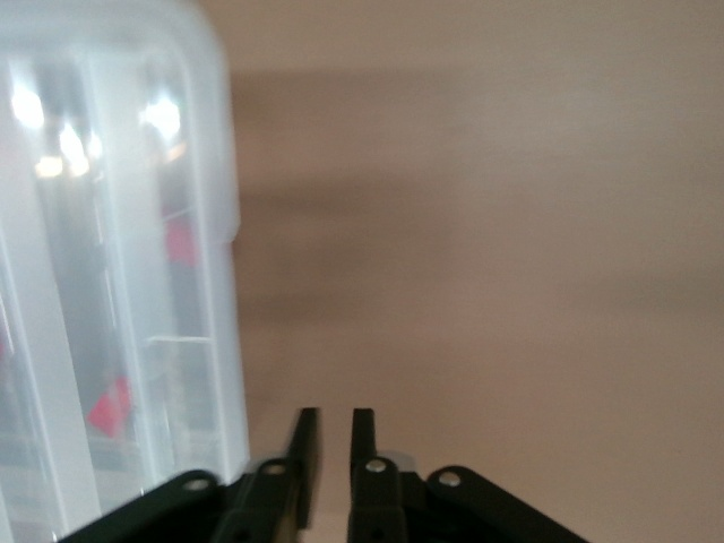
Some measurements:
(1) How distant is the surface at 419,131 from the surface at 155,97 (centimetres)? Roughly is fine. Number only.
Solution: 19
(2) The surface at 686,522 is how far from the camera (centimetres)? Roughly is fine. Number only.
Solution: 41
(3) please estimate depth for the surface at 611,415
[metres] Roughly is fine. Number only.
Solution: 0.39
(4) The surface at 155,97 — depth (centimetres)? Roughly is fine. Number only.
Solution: 26
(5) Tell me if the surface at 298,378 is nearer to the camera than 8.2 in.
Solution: No.
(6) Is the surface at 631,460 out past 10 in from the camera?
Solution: Yes.
